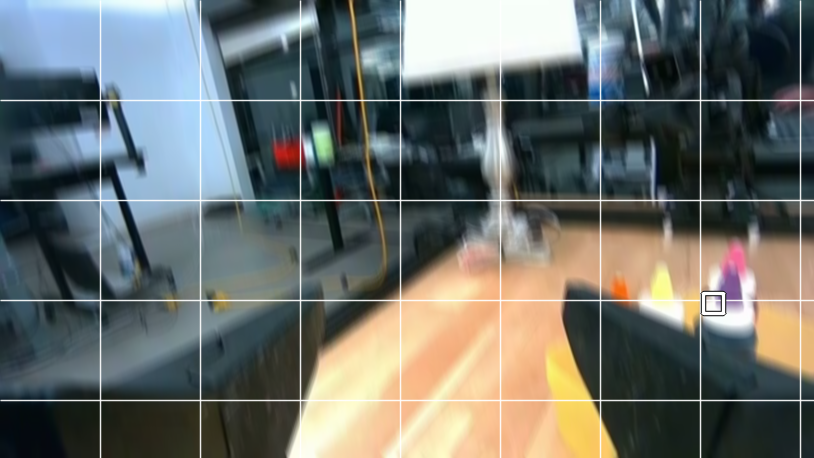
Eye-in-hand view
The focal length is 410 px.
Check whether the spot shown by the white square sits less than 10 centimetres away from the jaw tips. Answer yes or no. no
